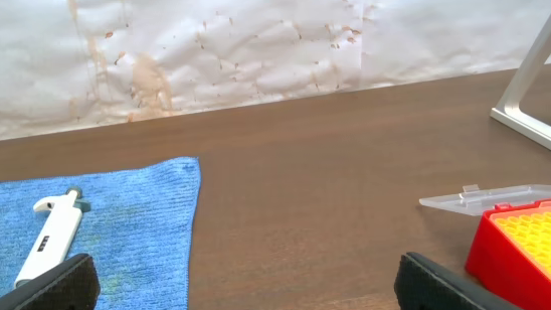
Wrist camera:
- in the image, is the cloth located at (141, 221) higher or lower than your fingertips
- higher
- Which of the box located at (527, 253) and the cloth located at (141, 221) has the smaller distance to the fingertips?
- the box
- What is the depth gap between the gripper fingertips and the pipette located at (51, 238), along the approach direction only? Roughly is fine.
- 0.18 m
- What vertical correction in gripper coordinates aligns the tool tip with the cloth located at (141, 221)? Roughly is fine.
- 0.16 m down
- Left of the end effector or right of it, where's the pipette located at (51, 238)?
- left
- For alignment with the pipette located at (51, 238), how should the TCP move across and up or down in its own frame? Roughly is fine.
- 0.21 m left, 0.15 m down
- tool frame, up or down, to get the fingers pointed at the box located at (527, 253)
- down
